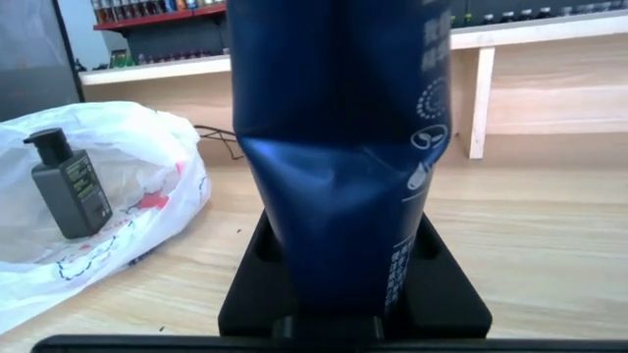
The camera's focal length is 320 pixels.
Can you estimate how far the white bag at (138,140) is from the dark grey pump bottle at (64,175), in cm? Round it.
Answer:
11 centimeters
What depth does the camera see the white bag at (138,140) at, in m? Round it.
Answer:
0.47 meters
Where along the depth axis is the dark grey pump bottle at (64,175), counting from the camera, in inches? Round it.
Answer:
15 inches
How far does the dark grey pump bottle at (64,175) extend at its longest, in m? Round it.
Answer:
0.14 meters
